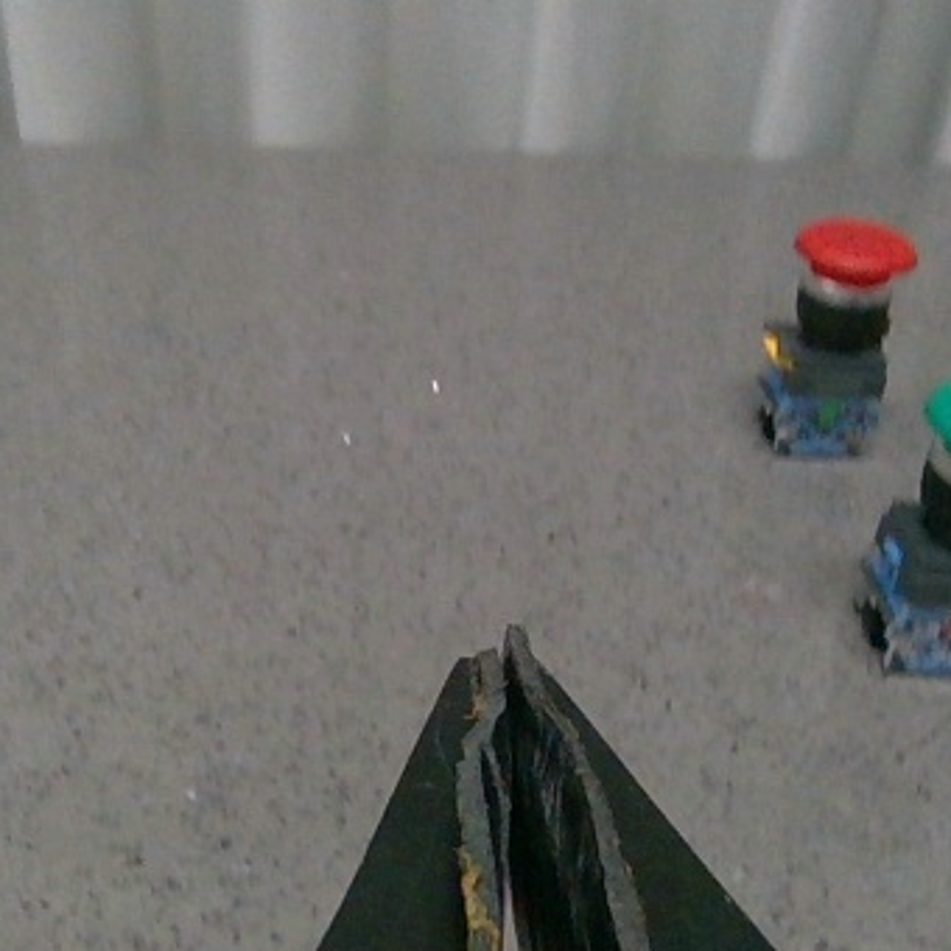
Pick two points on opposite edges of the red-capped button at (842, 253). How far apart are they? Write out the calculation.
True size ≈ 3.5 cm
Endpoints: (801, 253), (916, 253)
Size in pixels = 916 − 801 = 115 px
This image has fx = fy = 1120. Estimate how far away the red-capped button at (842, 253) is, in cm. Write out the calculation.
Distance from the camera = focal length × true size ÷ size in pixels = 1120 × 3.5 ÷ 115 = 34.1 cm
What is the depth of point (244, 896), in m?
0.240
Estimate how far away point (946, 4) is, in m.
0.642
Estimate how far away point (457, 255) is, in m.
0.541
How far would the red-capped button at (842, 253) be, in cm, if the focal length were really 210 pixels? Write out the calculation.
Distance from the camera = focal length × true size ÷ size in pixels = 210 × 3.5 ÷ 115 = 6.4 cm
